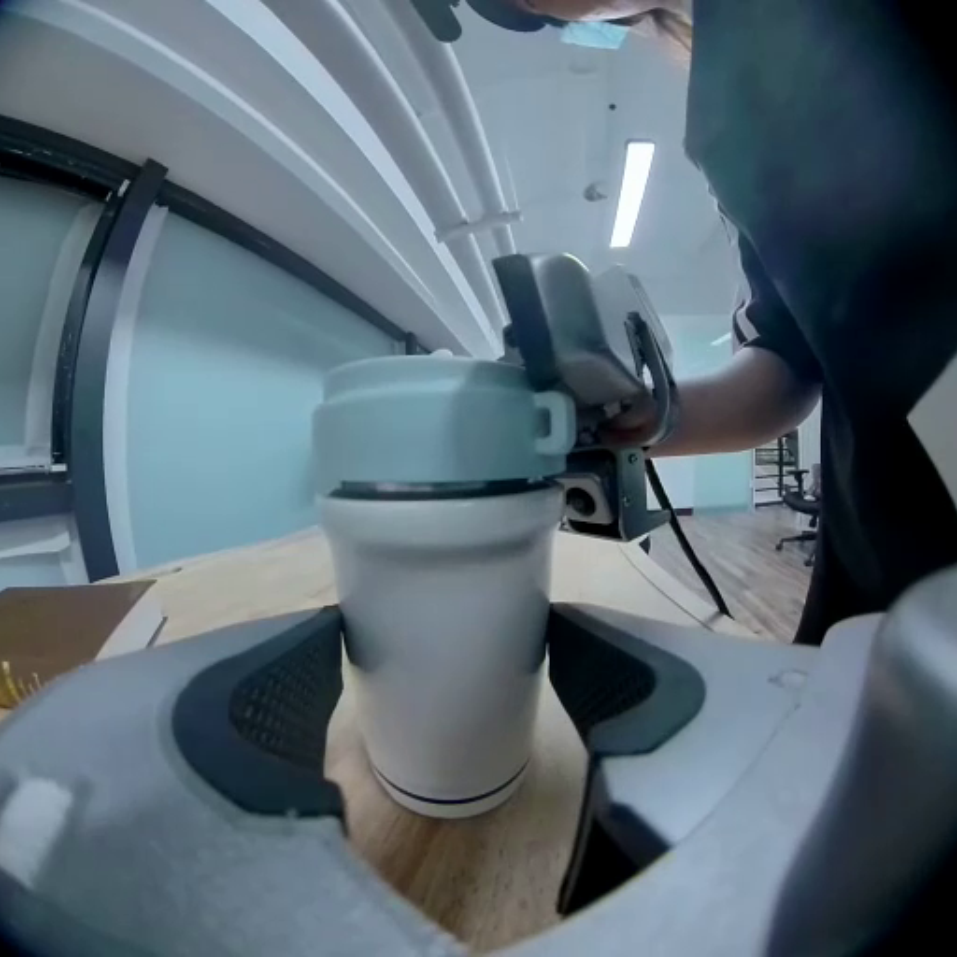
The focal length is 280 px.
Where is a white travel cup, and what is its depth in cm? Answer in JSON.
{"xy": [440, 453], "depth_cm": 6.2}
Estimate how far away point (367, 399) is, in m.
0.063
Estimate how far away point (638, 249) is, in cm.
233.7
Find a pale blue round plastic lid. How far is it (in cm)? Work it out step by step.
Pixel: (397, 419)
Edge pixels: (439, 356), (446, 483)
Apparent size = √((446 − 439)² + (483 − 356)²) = 127 px
Real size ≈ 2.9 cm
Distance from the camera = focal length × real size ÷ apparent size = 280 × 2.9 ÷ 127 = 6.4 cm
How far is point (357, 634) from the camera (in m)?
0.080
